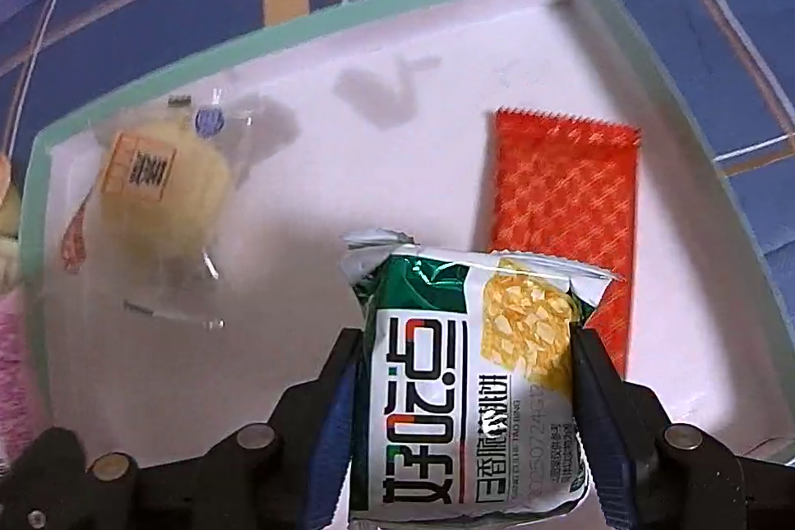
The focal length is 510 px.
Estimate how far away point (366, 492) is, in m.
0.09
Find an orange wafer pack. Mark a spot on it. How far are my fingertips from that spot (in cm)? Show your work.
Where the fingertips would meet: pixel (465, 346), depth ≈ 12.9 cm
Orange wafer pack: pixel (566, 175), depth ≈ 19.0 cm
Ahead = object depth - fingertip depth = 19.0 - 12.9 = 6.1 cm
Right of the fingertips ≈ 3.9 cm
Down from the fingertips ≈ -4.8 cm
Distance = sqrt(ahead^2 + right^2 + down^2) = sqrt(6.1^2 + 3.9^2 + (-4.8)^2) = 8.7 cm
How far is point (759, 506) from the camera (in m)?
0.06
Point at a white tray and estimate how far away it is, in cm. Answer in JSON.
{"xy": [378, 94], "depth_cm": 21.9}
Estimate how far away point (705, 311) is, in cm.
17.7
